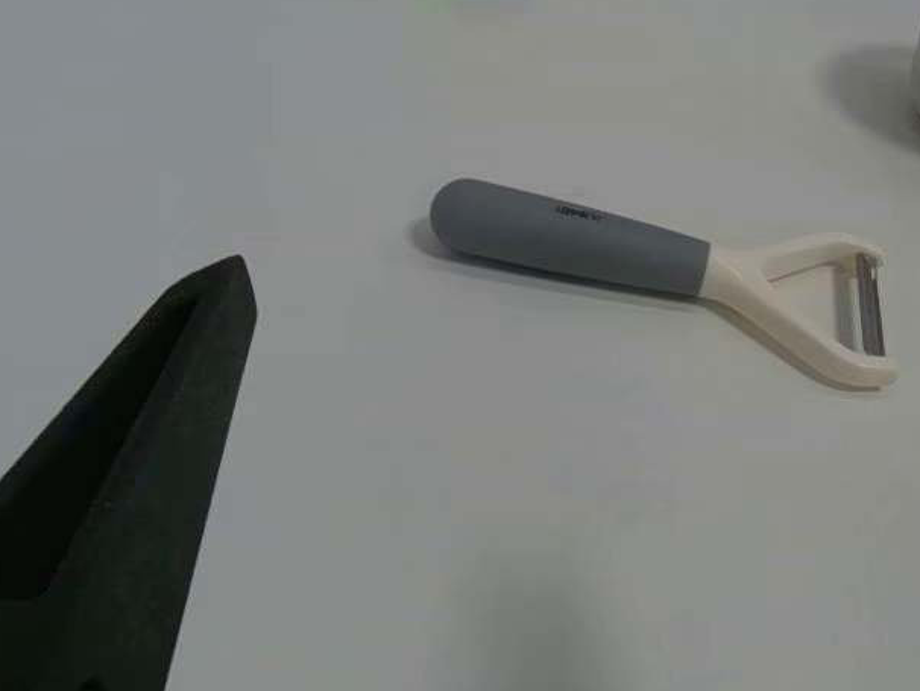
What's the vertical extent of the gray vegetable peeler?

2.0 cm

